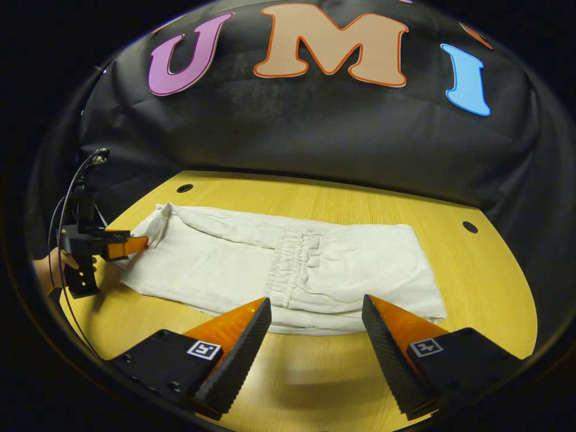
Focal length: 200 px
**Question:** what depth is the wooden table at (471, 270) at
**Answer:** 24.1 centimetres

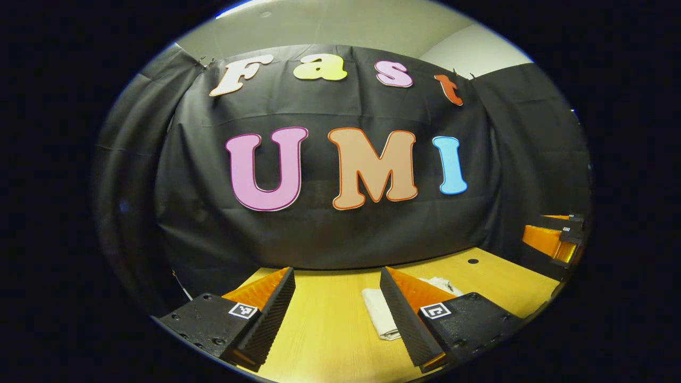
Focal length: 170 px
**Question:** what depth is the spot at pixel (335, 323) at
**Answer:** 34.4 centimetres

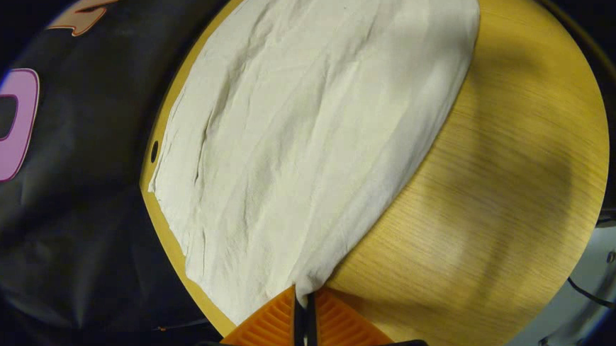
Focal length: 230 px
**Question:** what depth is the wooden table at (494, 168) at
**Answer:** 8.2 centimetres

